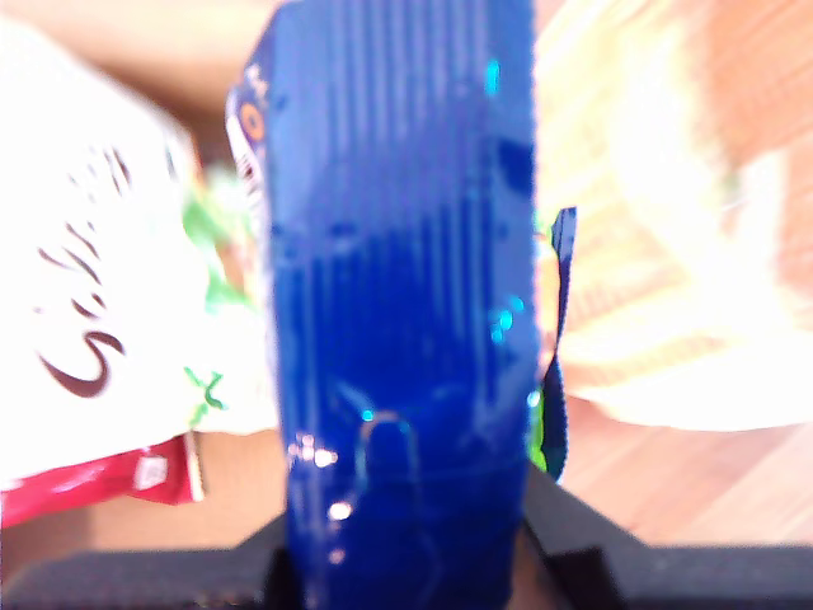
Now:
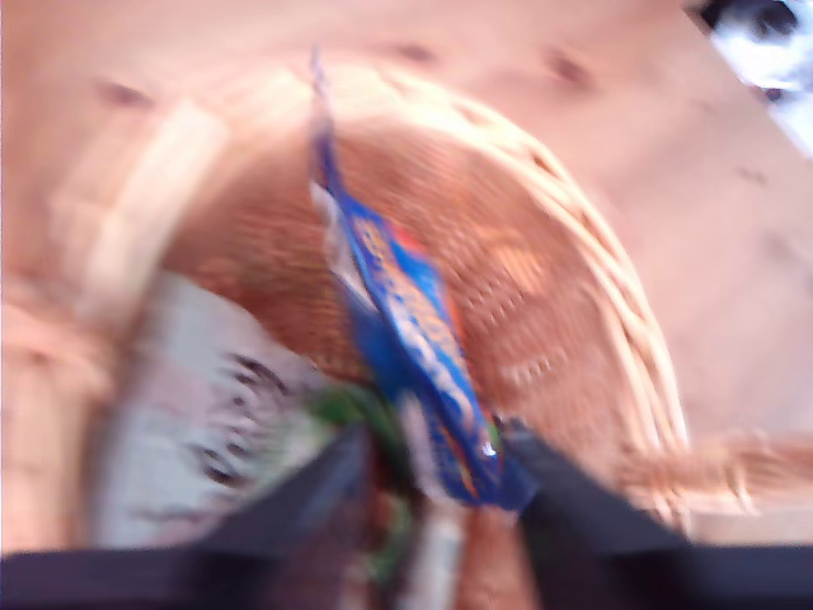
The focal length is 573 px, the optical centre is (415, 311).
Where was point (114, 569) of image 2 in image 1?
on the gripper
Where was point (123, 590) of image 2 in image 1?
on the gripper
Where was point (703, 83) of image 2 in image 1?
out of view
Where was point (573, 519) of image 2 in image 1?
on the gripper
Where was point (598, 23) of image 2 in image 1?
out of view
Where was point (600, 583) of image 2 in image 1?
on the gripper
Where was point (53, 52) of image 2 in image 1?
out of view
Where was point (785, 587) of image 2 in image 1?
on the gripper
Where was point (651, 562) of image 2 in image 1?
on the gripper
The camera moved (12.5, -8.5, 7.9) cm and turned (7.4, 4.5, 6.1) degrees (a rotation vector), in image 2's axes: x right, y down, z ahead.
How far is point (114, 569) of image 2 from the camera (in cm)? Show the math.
In image 1: it moves with the camera, so can't triangulate
Estimated depth ~ 5.6 cm
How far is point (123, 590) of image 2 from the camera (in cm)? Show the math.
In image 1: it moves with the camera, so can't triangulate
Estimated depth ~ 5.4 cm
